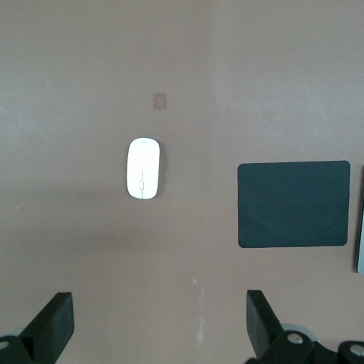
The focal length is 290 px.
Operator: Looking at the image, how far left or right of the fingertips is the black mousepad located at (295, 203)? Give it in m. Answer in JSON. Count right as positive.
Robot: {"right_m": 0.227}
Operator: In the approach direction, what's the distance between the fingertips and the black mousepad located at (295, 203)? Give it in m. Answer in JSON.
Robot: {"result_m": 0.388}
